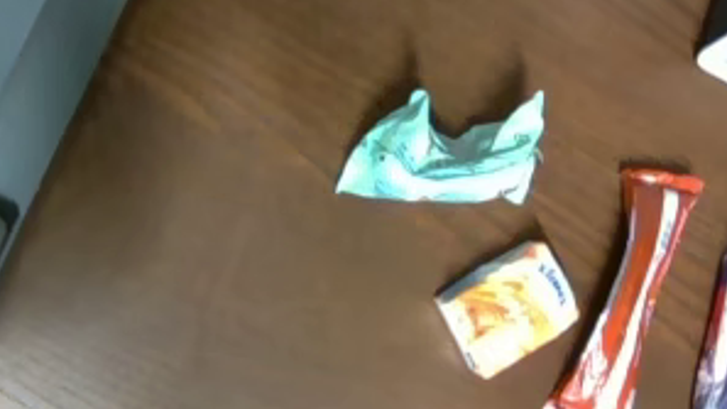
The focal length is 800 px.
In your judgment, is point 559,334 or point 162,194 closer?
point 162,194

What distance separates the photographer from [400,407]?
485 mm

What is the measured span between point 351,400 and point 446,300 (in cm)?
8.2

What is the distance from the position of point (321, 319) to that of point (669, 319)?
235mm

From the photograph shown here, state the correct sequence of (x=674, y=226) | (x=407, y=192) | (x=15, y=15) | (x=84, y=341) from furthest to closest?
1. (x=674, y=226)
2. (x=407, y=192)
3. (x=84, y=341)
4. (x=15, y=15)

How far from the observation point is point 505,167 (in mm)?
458

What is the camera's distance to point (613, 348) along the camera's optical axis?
0.498 m

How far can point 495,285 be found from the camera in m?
0.473

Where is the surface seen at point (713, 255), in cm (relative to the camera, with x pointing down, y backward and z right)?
(3.5, -54.8, 23.8)

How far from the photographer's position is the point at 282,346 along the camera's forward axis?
46.9 centimetres

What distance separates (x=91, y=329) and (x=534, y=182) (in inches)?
11.23

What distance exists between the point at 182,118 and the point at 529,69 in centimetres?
22.7

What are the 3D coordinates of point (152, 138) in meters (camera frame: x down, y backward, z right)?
(-0.039, -0.457, -0.123)

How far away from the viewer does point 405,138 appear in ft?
1.458

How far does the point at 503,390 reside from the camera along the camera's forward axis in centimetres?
50.2

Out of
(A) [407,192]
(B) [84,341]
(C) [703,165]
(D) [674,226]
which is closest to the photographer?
(B) [84,341]

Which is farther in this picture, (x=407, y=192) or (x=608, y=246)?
(x=608, y=246)

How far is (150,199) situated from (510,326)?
22.1 cm

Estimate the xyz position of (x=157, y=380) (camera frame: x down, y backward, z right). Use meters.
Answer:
(0.099, -0.449, -0.116)

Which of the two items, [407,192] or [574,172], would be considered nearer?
[407,192]

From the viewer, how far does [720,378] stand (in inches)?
20.14

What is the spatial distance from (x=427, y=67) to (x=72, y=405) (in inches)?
11.40

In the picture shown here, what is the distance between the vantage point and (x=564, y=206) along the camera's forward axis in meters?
0.522
